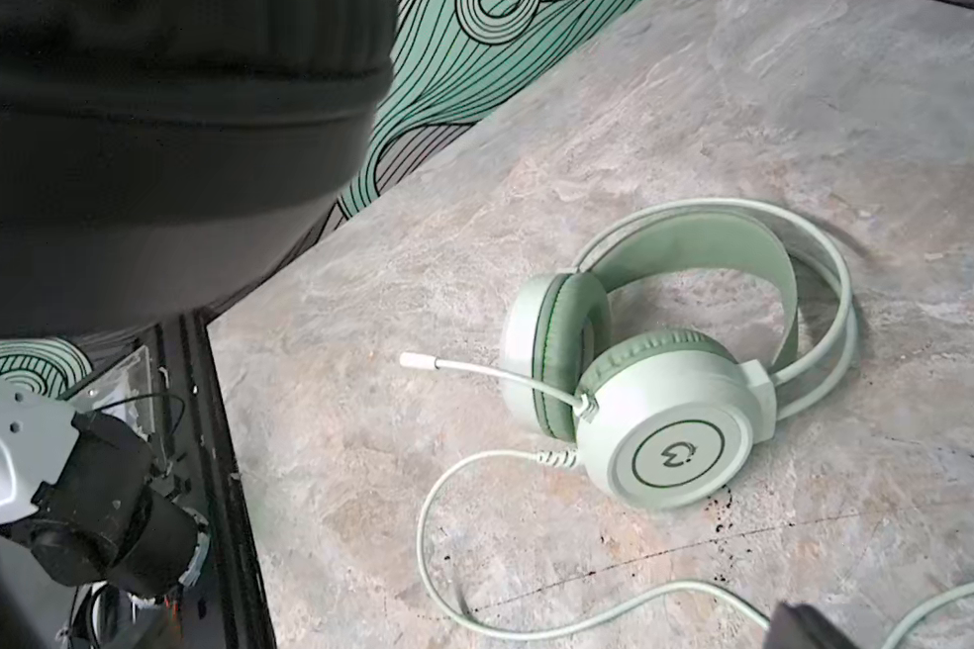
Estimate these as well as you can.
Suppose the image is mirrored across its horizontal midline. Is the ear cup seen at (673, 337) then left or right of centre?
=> right
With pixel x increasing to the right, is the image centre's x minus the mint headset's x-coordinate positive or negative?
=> negative
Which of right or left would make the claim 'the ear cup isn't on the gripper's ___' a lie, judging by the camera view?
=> right
